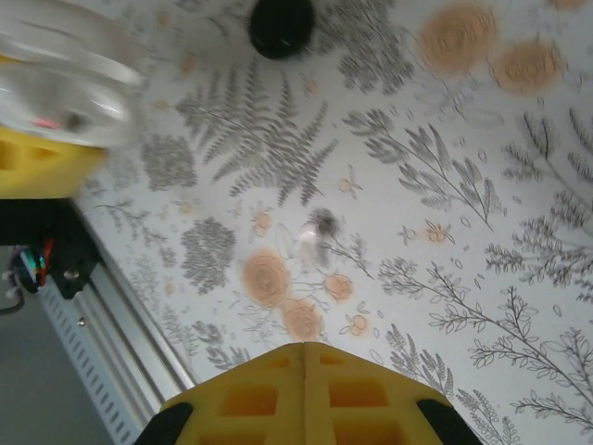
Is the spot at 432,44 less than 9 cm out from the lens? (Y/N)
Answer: N
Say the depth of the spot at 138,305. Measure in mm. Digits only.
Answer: 335
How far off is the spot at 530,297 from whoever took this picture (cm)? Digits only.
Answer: 18.4
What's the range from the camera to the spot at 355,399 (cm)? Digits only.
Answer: 7.2
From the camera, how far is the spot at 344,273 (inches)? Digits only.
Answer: 9.2
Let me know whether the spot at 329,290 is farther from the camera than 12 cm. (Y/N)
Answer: Y
